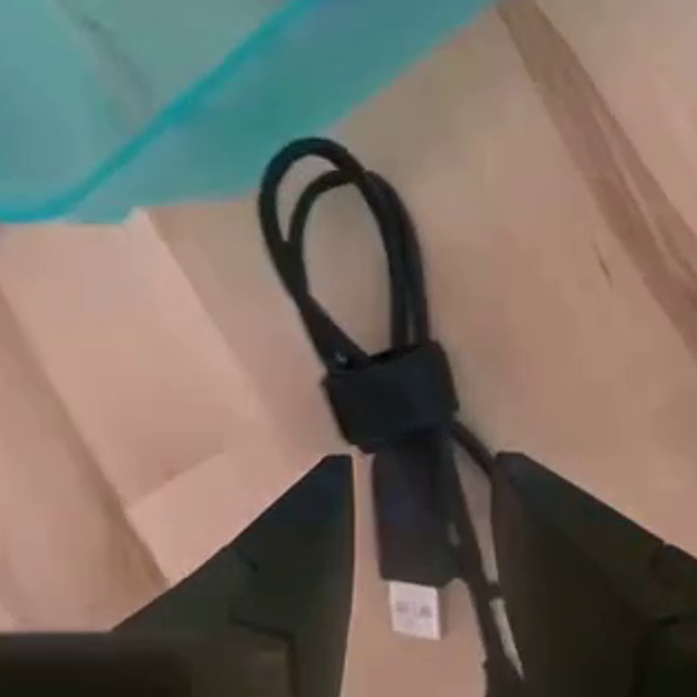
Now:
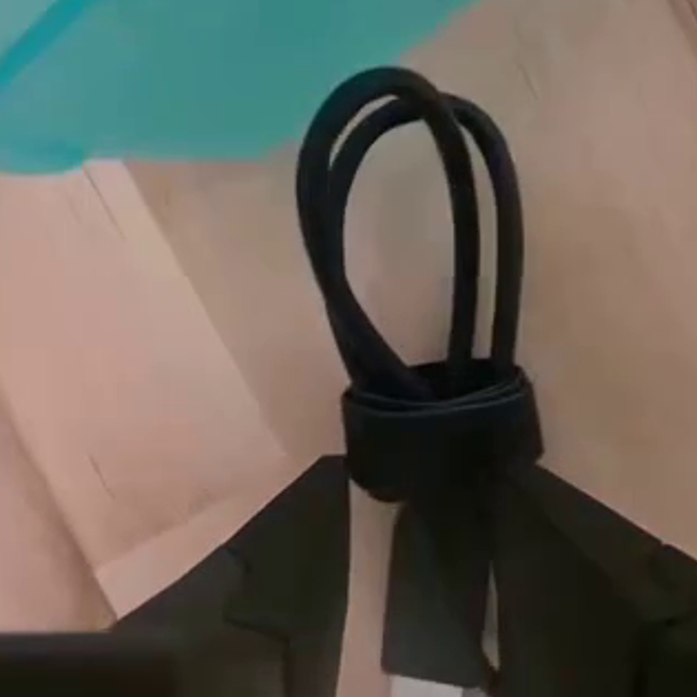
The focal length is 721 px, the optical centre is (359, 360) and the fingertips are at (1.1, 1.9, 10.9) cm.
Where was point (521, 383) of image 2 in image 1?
[441, 356]
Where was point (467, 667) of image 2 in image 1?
[441, 565]
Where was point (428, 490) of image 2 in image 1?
[392, 442]
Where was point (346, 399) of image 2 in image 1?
[325, 385]
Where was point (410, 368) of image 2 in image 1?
[370, 357]
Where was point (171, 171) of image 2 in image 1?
[174, 207]
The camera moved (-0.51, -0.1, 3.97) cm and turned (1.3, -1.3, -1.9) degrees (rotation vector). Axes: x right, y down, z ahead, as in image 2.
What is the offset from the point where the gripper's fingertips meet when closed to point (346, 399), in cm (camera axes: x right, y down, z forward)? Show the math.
In image 1: (325, 385)
Lens distortion: small
Corrected for the turn = (325, 385) rotated by (-1.3, 1.3, 1.9) degrees = (340, 400)
Shift in x = 340 - 346 = -6 px, too small to triangulate
Depth by eye ~ 10.1 cm
Right of the camera = (x - centre x) * depth / focal length = (346 - 359) * 10.1 / 721 = -0.2 cm
Down from the camera = (y - centre y) * depth / focal length = (399 - 360) * 10.1 / 721 = 0.5 cm
From the fingertips = (right, down, depth) - fingertips = (-0.2, 0.5, 10.1) - (1.1, 1.9, 10.9) = (-1.3, -1.4, -0.8) cm
Would closing now pinch that exact spot? maybe
